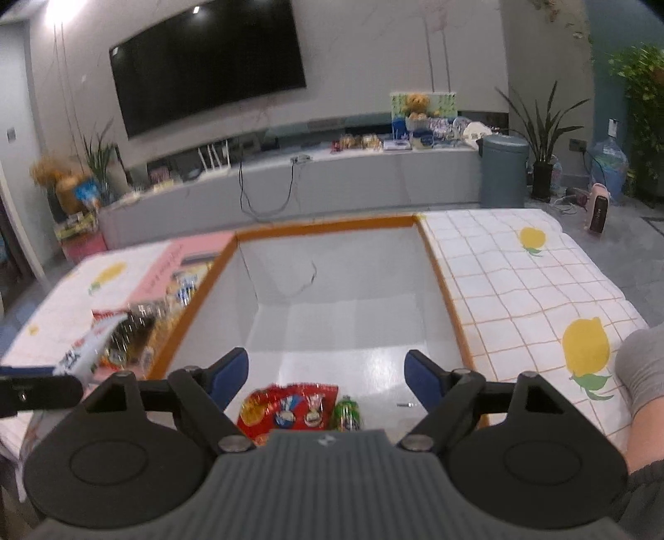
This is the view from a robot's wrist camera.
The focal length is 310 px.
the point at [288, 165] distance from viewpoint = 1.49 metres.
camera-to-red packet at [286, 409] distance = 0.25 metres.
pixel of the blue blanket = Not in view.
